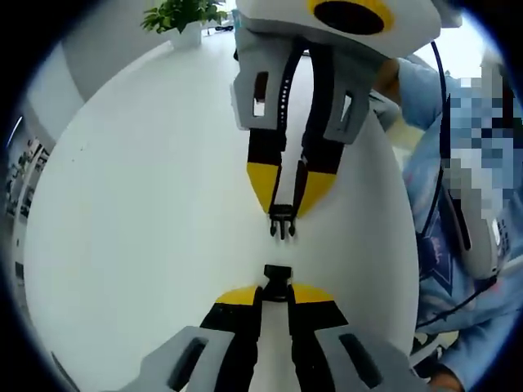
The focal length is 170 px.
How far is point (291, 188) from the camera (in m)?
0.160
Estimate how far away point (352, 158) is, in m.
0.179
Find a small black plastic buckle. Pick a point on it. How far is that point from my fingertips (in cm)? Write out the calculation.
Where the fingertips would meet: at (266, 271), depth ≈ 12.4 cm
Small black plastic buckle: at (280, 212), depth ≈ 14.0 cm
Forward = object depth − fingertip depth = 14.0 − 12.4 = 1.6 cm
Right of the fingertips ≈ 1.2 cm
Down from the fingertips ≈ -4.4 cm
Straight-line distance = √(forward² + right² + down²) = √(1.6² + 1.2² + (-4.4)²) = 4.8 cm
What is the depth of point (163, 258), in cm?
12.8
